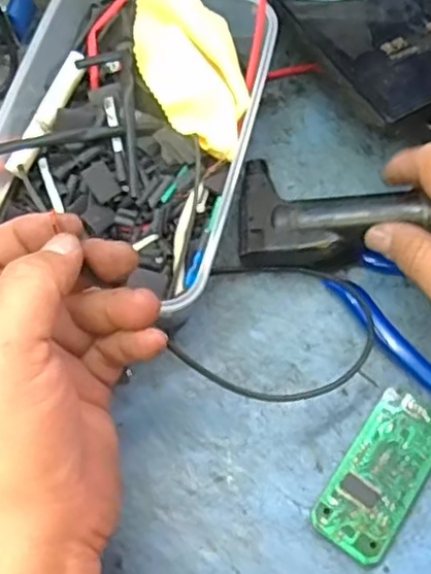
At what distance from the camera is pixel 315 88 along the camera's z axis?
1.538 feet

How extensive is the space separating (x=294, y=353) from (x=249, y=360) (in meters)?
0.03

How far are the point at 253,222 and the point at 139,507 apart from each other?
164mm

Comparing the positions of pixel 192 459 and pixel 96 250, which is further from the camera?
pixel 192 459

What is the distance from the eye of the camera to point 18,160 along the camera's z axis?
0.38 meters

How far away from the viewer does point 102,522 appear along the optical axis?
0.891 ft

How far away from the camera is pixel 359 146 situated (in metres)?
0.44

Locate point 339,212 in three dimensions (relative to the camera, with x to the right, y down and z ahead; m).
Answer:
(0.069, -0.041, 0.377)

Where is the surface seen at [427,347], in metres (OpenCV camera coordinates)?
(0.117, 0.033, 0.383)

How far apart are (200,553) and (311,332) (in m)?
0.13

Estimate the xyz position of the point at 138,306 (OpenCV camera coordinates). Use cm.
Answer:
(-3.2, 0.8, 28.8)

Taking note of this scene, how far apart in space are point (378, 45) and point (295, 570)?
0.942 feet

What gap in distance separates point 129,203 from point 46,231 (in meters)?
0.10

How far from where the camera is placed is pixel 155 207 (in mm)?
384

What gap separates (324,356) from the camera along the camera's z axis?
1.279 ft

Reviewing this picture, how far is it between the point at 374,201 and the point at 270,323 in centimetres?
9.1

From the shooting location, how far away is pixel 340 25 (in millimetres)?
399

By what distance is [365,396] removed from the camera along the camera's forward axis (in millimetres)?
379

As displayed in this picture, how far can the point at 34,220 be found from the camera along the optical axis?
29.5cm

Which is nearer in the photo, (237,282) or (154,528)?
(154,528)

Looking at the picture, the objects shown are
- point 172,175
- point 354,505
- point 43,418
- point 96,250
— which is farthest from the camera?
point 172,175

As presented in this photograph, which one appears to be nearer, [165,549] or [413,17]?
[165,549]

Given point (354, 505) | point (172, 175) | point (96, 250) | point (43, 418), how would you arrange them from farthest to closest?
point (172, 175) → point (354, 505) → point (96, 250) → point (43, 418)
